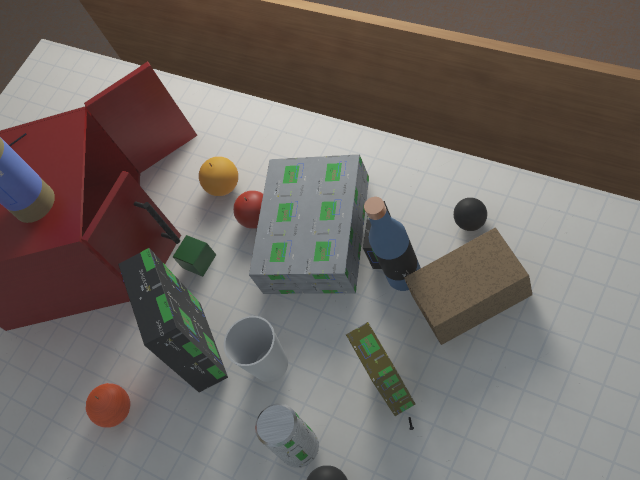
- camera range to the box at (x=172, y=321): 1.3 m
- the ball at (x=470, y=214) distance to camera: 1.5 m
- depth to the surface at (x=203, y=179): 1.6 m
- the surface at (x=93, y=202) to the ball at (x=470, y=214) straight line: 0.8 m
